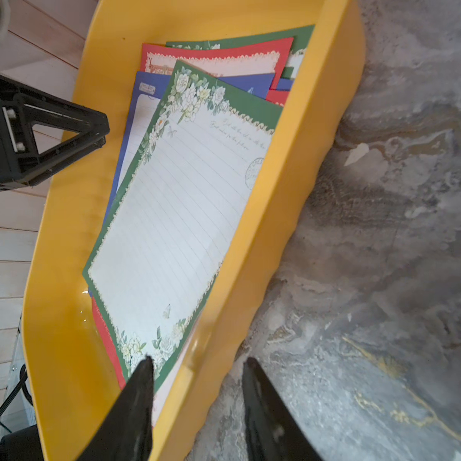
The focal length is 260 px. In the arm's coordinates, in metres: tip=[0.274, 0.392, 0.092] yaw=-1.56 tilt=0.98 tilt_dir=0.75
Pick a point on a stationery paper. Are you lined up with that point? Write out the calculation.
Stationery paper: pixel (261, 58)
Spot straight below the gripper: (294, 342)
Gap right in the picture ≈ -0.004 m
Gap up in the picture ≈ 0.167 m
Picture right, in the arm's axes = (cos(yaw), sin(yaw)) = (cos(-1.56), sin(-1.56)) = (0.011, -1.000)
Picture up, in the arm's axes = (-sin(yaw), cos(yaw)) = (1.000, 0.011)
Move = gap right × picture right + gap up × picture up = -0.004 × (0.011, -1.000) + 0.167 × (1.000, 0.011) = (0.167, 0.006) m
Target = tip + move = (0.274, 0.392) + (0.167, 0.006) = (0.441, 0.398) m
Distance to move = √(0.167² + 0.006²) = 0.167 m
Lined up (within 0.02 m)? 0.167 ≥ 0.02, so no
